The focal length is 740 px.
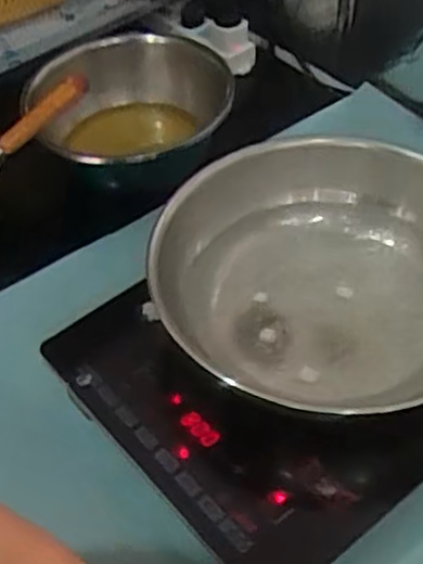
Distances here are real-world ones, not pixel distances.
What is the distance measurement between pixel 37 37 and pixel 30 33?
2.1 cm

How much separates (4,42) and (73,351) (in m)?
0.552

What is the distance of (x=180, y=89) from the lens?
3.373ft

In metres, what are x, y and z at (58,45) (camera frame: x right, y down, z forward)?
(-0.211, -0.323, 1.026)

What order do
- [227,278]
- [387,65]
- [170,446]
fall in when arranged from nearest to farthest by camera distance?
[170,446], [227,278], [387,65]

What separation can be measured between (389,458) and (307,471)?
109 millimetres

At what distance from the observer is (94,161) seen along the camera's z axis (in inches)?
33.11

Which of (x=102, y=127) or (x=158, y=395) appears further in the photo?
(x=102, y=127)

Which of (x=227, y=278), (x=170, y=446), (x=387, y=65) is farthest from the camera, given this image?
(x=387, y=65)

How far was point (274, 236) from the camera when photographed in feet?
2.432

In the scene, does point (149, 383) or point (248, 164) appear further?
point (248, 164)

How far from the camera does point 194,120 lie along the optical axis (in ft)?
3.431

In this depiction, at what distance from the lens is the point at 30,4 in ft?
3.411

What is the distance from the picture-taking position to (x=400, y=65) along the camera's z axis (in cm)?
101.5

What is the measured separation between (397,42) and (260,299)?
0.500 meters

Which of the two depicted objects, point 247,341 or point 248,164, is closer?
point 247,341

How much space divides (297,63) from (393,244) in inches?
19.97

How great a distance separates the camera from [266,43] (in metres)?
1.150

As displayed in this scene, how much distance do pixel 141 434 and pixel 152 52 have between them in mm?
579

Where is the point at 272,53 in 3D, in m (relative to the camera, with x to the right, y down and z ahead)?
(0.091, -0.344, 1.153)

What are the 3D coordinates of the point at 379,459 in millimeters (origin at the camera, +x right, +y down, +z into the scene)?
(150, 159, 667)

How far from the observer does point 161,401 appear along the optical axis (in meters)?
0.642

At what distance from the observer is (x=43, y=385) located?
2.443 feet
